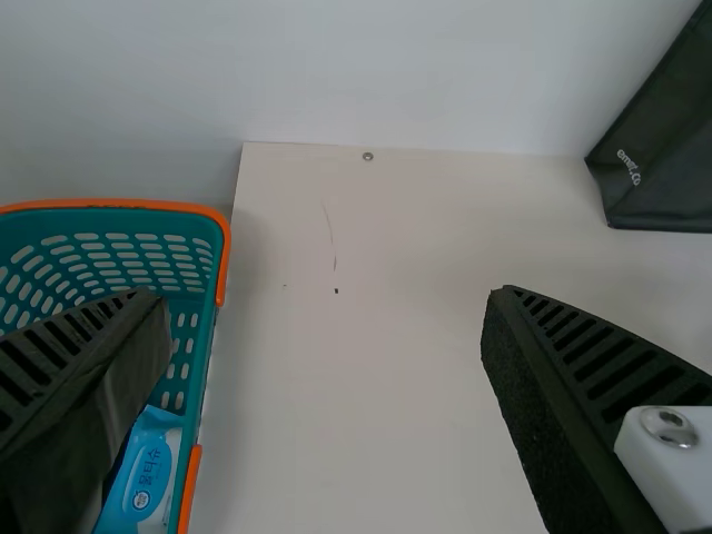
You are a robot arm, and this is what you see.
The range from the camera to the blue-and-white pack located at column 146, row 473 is 458 millimeters.
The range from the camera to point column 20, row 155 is 601 millimeters.
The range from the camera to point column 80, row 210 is 476 millimeters.
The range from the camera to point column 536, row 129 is 586 millimeters.
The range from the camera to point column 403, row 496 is 394 millimeters.
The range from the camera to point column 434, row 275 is 514 millimeters.
